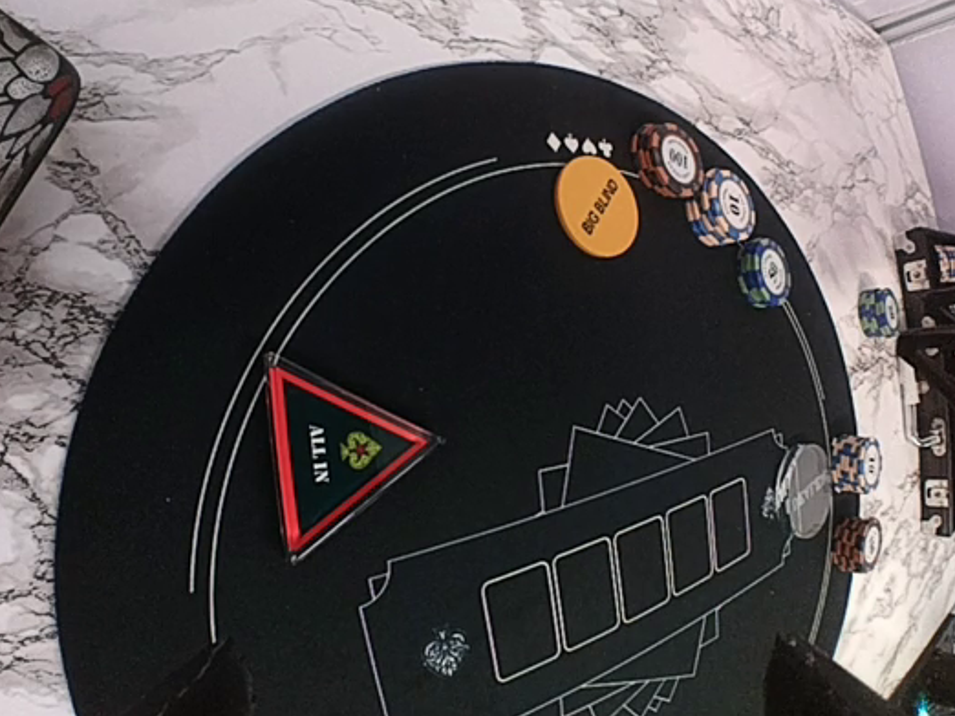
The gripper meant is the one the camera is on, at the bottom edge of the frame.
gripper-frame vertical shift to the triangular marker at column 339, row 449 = 0.024 meters down
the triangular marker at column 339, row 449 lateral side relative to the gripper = Left
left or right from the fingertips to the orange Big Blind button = Right
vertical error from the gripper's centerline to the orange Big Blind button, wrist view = 0.040 meters up
